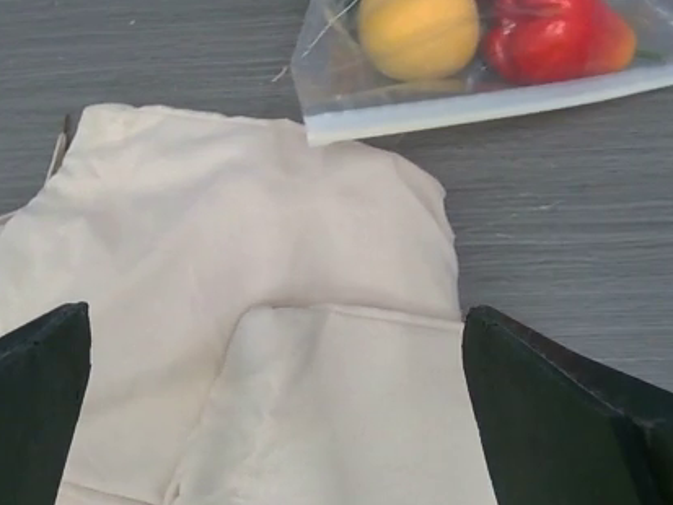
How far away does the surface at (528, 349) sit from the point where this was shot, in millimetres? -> 115 millimetres
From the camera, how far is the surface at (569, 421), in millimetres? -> 99 millimetres
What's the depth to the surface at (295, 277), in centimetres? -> 31.5 centimetres
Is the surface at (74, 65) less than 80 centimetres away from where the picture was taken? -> yes
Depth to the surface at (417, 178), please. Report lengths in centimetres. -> 33.8 centimetres
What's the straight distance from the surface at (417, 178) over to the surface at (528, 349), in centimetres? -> 22.9 centimetres
